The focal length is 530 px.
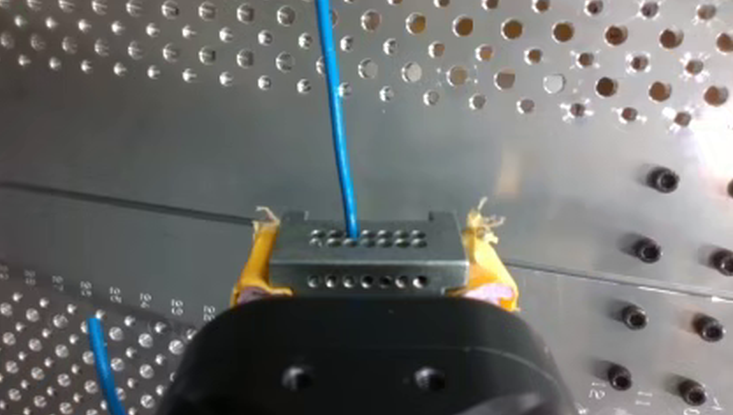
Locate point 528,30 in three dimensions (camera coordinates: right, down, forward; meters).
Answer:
(0.067, -0.074, 0.223)

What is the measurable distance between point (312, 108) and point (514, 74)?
94 mm

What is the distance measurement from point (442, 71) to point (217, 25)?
0.369 feet

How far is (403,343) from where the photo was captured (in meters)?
0.08

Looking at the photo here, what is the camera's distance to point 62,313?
1.053ft

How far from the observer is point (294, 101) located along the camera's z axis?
25.9 cm

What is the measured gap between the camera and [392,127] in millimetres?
245

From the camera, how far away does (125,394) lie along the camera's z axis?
0.32 metres

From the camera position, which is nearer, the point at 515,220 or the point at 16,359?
the point at 515,220

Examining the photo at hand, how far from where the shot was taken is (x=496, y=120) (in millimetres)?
232

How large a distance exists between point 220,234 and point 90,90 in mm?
105

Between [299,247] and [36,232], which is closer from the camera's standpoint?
[299,247]

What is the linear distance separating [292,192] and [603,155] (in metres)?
0.14

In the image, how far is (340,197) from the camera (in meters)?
0.26

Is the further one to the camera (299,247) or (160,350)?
(160,350)

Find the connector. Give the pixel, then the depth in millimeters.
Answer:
(364, 269), 110 millimeters

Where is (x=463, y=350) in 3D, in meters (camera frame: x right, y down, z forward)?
(0.014, 0.021, 0.078)

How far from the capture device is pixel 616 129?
218 millimetres

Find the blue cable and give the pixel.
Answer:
[334, 101]

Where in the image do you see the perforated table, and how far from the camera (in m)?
[127,127], 0.286 m
